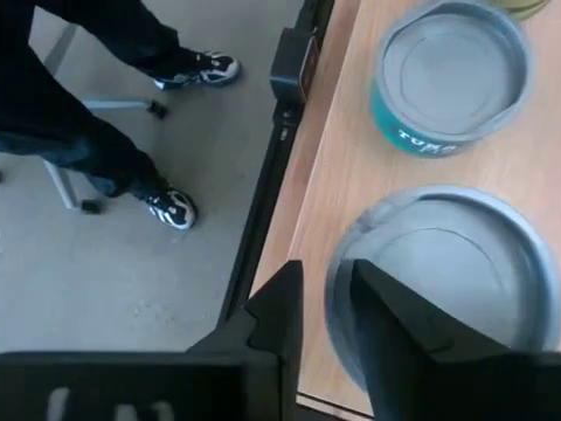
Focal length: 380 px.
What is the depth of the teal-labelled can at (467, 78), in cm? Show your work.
True size ≈ 6.5 cm
Edge pixels: (373, 78), (533, 78)
Apparent size = 533 - 373 = 160 px
Distance from the camera = focal length · true size / apparent size = 380 · 6.5 / 160 = 15.4 cm
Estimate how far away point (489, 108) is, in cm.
15.8
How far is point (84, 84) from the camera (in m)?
1.110
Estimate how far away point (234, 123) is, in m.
1.065
